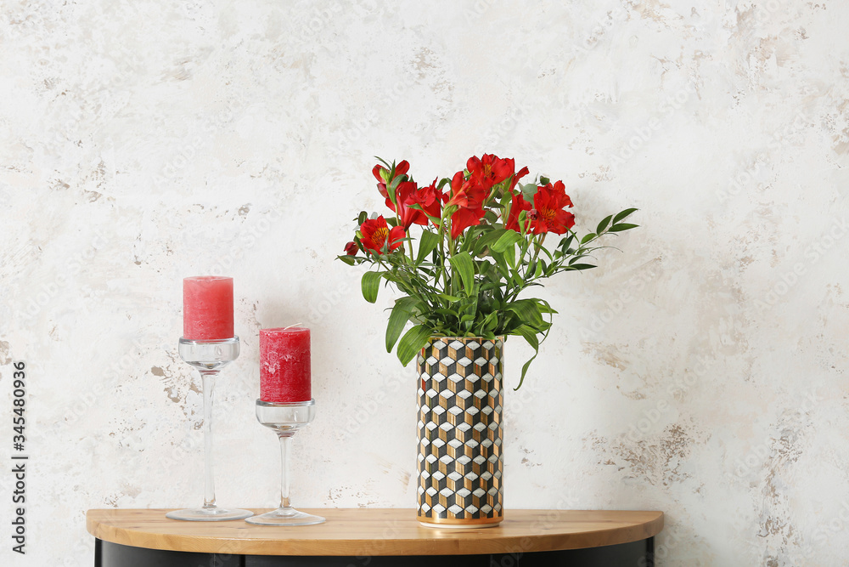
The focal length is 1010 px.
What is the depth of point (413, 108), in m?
1.572
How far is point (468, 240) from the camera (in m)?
1.383
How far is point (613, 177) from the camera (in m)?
1.545
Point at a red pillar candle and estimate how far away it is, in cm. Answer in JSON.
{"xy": [284, 365], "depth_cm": 142.7}
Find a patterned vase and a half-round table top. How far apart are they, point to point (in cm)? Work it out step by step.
Patterned vase: pixel (460, 432), depth: about 136.3 cm
Half-round table top: pixel (379, 534), depth: about 134.7 cm
Gap in the image plane: about 17.2 cm
Depth gap = 136.3 - 134.7 = 1.6 cm
Distance = sqrt(gap in the image plane^2 + depth gap^2) = sqrt(17.2^2 + 1.6^2) = 17.3 cm
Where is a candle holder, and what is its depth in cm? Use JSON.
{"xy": [208, 371], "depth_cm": 147.9}
